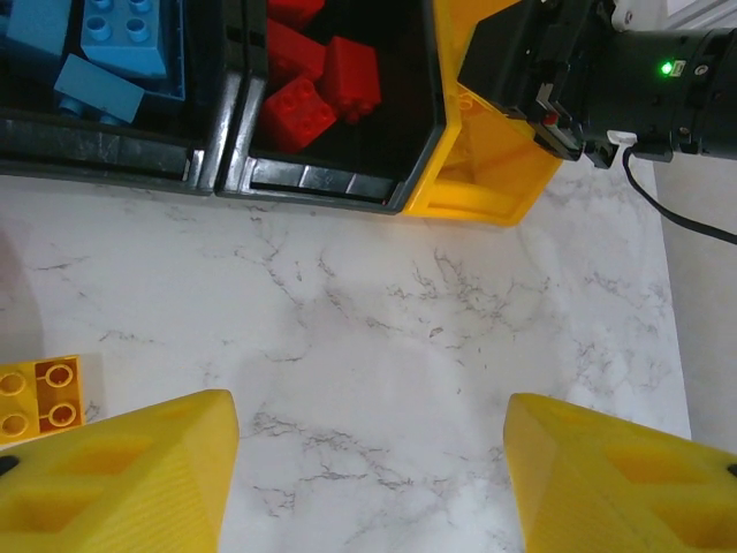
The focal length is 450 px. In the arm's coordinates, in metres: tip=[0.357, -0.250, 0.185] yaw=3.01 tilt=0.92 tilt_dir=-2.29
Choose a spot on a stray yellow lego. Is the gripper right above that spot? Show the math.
Stray yellow lego: at (39, 398)
Going straight down, the gripper lands at: (176, 387)
Gap right in the picture ≈ -0.058 m
Gap up in the picture ≈ -0.004 m
Picture right, in the arm's axes = (cos(yaw), sin(yaw)) = (cos(3.01), sin(3.01)) = (-0.991, 0.131)
Picture up, in the arm's axes = (-sin(yaw), cos(yaw)) = (-0.131, -0.991)
Move = gap right × picture right + gap up × picture up = -0.058 × (-0.991, 0.131) + (-0.004) × (-0.131, -0.991) = (0.058, -0.004) m
Target = tip + move = (0.357, -0.250) + (0.058, -0.004) = (0.415, -0.254) m
Distance to move = √(0.058² + (-0.004)²) = 0.058 m
Lined up (within 0.02 m)? 0.058 ≥ 0.02, so no
